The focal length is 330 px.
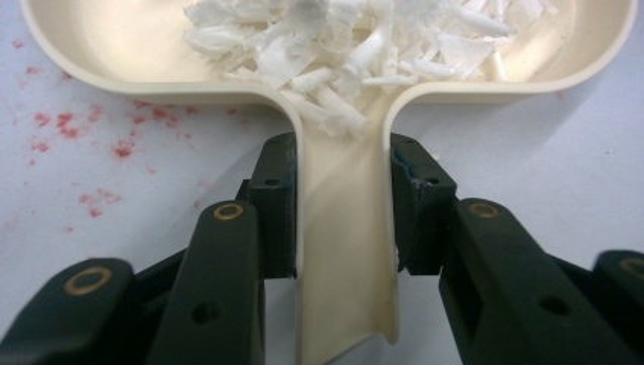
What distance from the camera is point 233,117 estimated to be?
10.9cm

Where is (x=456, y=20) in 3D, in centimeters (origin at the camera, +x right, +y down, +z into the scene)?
(4.0, -4.8, 9.7)

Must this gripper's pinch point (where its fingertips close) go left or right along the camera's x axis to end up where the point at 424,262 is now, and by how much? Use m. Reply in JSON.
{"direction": "right", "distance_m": 0.019}

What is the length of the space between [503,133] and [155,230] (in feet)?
0.397

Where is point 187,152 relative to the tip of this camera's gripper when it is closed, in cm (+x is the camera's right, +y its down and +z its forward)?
(-4.9, -0.5, 0.0)

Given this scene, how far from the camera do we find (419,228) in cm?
7.3

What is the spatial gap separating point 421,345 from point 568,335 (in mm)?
71

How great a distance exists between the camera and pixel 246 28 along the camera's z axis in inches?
3.76

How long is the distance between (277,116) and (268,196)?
45 mm

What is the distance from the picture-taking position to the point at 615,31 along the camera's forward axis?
0.093 metres

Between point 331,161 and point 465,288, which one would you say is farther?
point 331,161

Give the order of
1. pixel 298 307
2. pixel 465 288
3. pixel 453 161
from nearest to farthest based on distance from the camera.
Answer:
pixel 465 288, pixel 298 307, pixel 453 161

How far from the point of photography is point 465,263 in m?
0.063

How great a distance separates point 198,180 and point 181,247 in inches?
0.87

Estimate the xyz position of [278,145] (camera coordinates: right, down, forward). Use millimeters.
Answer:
(-12, -10, 89)

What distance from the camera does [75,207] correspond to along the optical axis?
10.5 cm

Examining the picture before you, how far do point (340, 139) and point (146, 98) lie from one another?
55 mm

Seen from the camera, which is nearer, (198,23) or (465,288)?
(465,288)

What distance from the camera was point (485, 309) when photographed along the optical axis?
0.056m

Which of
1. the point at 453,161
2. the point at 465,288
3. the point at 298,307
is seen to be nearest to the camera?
the point at 465,288

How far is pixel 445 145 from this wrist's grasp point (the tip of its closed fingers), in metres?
0.038

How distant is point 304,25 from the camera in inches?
3.62

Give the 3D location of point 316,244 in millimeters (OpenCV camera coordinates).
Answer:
(-2, 17, 91)

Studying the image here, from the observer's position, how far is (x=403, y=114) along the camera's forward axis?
0.110m

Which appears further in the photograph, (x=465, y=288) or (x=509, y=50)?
(x=509, y=50)

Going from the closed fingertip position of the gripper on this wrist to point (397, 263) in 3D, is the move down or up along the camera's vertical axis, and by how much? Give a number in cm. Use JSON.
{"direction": "down", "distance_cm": 2.6}
